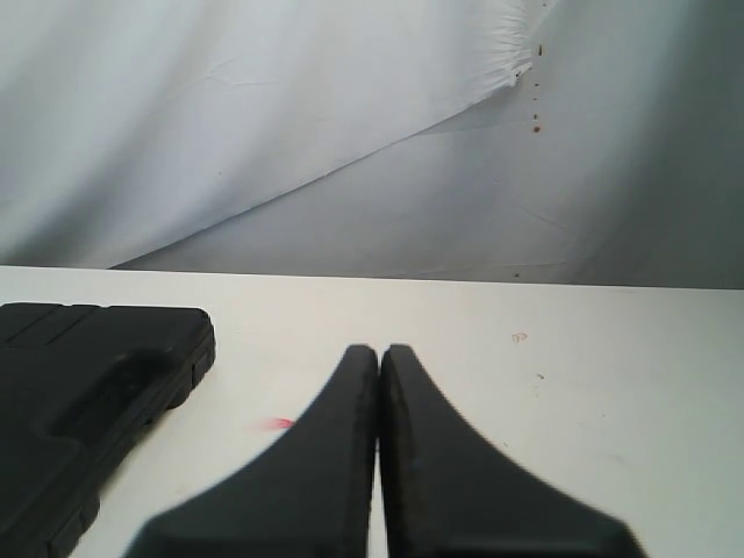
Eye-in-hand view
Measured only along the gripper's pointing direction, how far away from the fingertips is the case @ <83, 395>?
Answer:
0.259 m
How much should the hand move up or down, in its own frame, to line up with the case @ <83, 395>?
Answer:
0.168 m down
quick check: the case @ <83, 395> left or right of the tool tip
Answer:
Left
